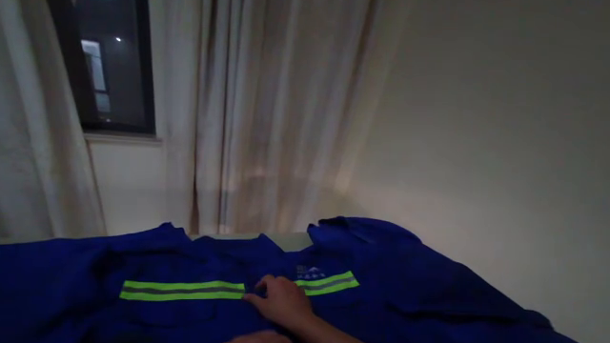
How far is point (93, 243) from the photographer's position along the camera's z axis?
505 millimetres

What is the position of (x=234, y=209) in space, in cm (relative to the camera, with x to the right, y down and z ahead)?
(-37.9, 26.6, 155.6)

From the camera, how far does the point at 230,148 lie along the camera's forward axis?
4.343 ft

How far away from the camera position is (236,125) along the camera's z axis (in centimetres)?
130.7

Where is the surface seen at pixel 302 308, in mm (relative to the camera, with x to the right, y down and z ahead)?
(-2, 271, 401)

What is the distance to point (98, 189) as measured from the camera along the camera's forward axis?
1.310m

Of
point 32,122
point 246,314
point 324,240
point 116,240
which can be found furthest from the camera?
point 32,122

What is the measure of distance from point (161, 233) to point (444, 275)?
2.083ft

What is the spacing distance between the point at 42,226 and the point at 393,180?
1619 millimetres

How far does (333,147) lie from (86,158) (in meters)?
1.113

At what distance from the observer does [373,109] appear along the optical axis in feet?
5.111

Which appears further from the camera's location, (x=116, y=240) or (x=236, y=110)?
(x=236, y=110)

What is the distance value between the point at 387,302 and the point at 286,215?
3.825 feet

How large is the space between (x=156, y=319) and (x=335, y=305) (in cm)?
30.4

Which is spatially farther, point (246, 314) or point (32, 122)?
point (32, 122)

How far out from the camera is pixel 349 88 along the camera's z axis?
1504mm

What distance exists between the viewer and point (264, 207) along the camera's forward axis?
1.590 meters

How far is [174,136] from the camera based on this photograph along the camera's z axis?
1.298 metres

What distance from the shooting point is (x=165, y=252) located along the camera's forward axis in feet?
1.782

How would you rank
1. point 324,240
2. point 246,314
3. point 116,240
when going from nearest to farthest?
1. point 246,314
2. point 116,240
3. point 324,240

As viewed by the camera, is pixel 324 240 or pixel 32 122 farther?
pixel 32 122

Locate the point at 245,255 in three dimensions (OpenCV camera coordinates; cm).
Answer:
(-13.0, 23.8, 60.4)

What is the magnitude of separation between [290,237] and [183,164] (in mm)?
786
